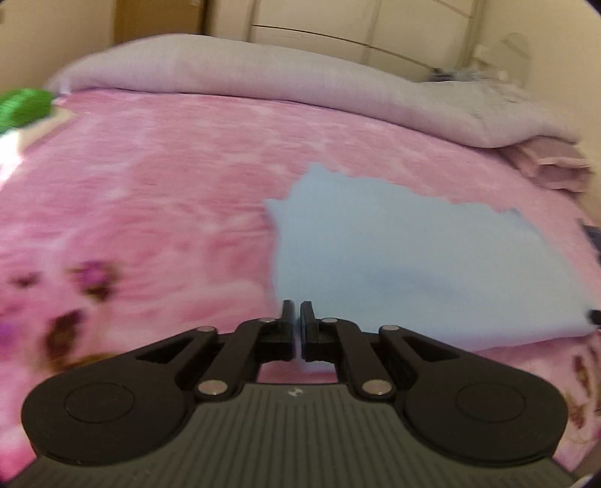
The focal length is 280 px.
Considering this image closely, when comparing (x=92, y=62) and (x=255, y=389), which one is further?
(x=92, y=62)

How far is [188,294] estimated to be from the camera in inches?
7.66

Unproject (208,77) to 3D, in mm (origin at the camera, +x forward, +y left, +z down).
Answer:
(624, 230, -432)

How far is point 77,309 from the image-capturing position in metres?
0.15

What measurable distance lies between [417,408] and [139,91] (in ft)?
2.90

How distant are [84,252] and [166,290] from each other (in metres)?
0.09

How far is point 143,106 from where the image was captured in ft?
1.77

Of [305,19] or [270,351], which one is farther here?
[305,19]

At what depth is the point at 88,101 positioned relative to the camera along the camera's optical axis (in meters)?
0.53

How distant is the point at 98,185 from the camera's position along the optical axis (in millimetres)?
278

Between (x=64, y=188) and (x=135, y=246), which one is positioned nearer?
(x=135, y=246)

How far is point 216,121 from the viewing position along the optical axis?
1.685 ft

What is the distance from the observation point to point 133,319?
16.4 centimetres

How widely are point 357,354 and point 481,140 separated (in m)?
0.97

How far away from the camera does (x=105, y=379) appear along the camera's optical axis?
5.4 centimetres

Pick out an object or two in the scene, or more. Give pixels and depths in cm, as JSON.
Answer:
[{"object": "pale lilac-grey quilt", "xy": [301, 79], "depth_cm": 64.7}]

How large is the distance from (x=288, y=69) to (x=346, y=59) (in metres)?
1.62

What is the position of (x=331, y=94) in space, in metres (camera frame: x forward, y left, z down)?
(0.666, -0.096, -0.387)
